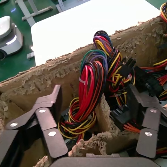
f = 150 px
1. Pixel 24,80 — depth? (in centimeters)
19.6
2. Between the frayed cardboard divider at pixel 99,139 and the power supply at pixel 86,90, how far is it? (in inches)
2.2
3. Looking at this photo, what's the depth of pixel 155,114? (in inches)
4.1
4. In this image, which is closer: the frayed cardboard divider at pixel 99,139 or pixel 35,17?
frayed cardboard divider at pixel 99,139
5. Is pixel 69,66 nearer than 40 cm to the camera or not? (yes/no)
Yes
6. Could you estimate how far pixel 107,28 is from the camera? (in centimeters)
66.2
